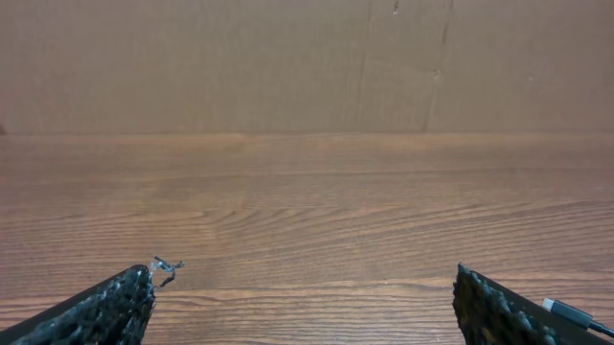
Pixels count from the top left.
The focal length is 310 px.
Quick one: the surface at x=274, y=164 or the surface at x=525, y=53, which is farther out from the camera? Looks like the surface at x=525, y=53.
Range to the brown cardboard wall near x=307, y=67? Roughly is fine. I'd say 57 cm.
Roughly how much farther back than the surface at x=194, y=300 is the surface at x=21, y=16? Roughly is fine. Depth difference is 22 cm.
